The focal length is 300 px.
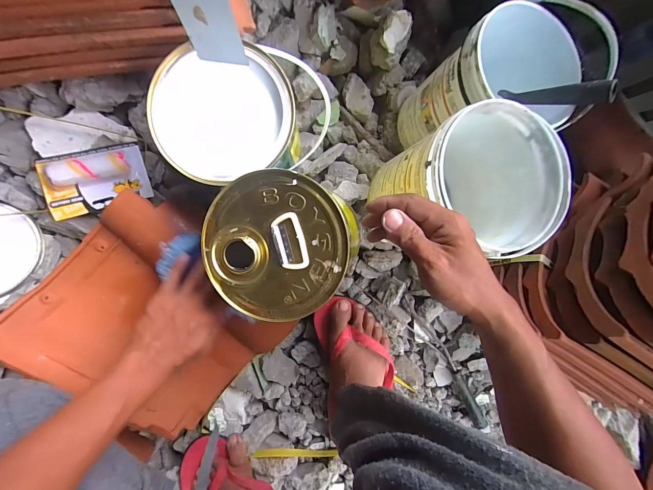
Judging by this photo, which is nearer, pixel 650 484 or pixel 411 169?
pixel 411 169

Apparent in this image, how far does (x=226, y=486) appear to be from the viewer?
0.524m

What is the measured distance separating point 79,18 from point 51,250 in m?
0.366

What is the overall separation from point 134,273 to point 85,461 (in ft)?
0.821

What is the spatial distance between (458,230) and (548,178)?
0.206m

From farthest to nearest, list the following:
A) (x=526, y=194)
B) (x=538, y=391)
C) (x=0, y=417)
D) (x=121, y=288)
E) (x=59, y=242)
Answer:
(x=59, y=242)
(x=121, y=288)
(x=526, y=194)
(x=0, y=417)
(x=538, y=391)

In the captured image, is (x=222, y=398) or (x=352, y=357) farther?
(x=222, y=398)

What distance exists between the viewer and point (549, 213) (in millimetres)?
368

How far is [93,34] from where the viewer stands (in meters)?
0.344

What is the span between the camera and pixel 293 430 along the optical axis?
0.556 m

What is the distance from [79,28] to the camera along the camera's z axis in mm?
331

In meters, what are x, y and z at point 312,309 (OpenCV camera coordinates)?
(-0.015, 0.069, 0.326)

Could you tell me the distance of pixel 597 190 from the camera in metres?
0.448

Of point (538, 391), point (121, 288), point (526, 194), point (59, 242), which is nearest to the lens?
point (538, 391)

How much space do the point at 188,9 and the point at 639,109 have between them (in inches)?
33.35

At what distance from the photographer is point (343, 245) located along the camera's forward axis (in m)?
0.316

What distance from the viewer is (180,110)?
0.353 meters

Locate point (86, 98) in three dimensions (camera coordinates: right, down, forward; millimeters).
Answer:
(-361, -219, 456)

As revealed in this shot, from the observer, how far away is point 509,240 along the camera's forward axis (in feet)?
1.267

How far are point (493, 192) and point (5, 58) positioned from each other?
638mm

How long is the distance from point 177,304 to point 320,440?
0.392 meters

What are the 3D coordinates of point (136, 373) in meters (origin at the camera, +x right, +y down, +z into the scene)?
(-0.216, 0.146, 0.345)

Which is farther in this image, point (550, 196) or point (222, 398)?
point (222, 398)
